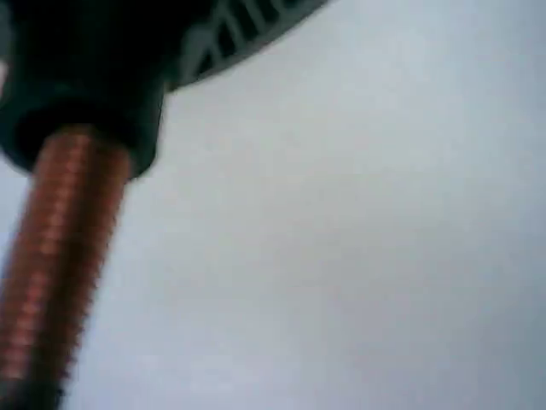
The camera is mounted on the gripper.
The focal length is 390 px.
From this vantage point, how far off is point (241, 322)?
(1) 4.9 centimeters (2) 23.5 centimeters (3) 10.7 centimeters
(2) 23.5 centimeters
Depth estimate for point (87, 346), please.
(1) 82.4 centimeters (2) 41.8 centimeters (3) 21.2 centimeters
(3) 21.2 centimeters
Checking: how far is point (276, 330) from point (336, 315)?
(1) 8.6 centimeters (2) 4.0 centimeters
(2) 4.0 centimeters
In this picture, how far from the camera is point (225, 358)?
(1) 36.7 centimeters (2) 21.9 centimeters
(2) 21.9 centimeters
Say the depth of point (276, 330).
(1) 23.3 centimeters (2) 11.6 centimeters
(1) 23.3 centimeters
